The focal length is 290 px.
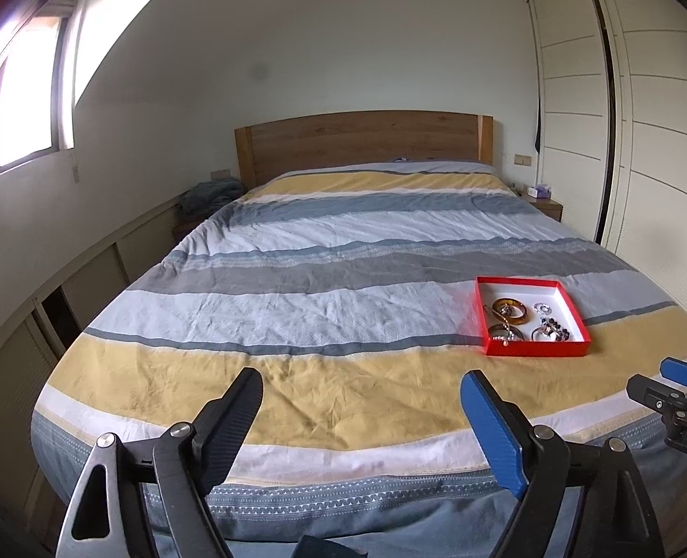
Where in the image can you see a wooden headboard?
(361,139)

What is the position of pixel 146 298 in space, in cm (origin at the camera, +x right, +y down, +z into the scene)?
(-52.5, 4.4, 63.4)

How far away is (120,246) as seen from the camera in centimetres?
123.7

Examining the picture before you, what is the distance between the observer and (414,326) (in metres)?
0.493

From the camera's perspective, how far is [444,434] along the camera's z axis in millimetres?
298

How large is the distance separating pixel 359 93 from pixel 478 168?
0.953 meters

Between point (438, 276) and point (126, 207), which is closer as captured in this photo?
point (438, 276)

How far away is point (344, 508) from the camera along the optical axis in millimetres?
221

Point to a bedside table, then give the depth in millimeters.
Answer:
[547, 204], 1629 millimeters

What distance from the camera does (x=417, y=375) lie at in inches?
15.49

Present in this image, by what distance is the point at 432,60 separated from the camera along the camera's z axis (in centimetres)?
154.0

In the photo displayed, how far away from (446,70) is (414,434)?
2.205 metres

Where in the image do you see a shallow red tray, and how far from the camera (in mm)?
[537, 349], 383 mm

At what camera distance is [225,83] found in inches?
64.01

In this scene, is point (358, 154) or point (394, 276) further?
point (358, 154)

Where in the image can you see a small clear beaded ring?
(542, 308)

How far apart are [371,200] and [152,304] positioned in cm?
102.7

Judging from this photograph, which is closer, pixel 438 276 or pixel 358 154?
pixel 438 276

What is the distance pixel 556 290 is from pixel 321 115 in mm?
1790

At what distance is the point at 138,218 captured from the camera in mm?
1381

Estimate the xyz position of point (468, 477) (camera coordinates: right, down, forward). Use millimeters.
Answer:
(134, 217, 238)

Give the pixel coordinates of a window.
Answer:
(23, 102)

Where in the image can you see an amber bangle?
[511, 310]
